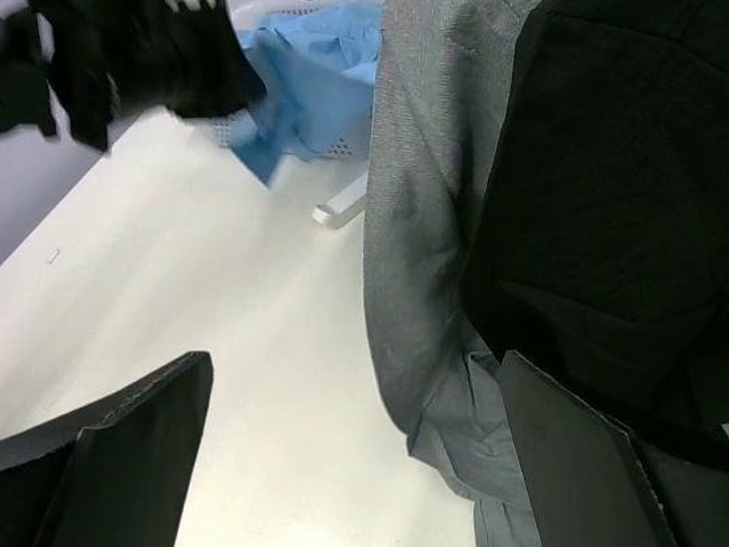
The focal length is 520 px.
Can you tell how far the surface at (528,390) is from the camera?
127mm
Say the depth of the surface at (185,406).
129mm
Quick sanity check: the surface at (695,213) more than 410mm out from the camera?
Nope
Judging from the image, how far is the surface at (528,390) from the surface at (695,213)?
106mm
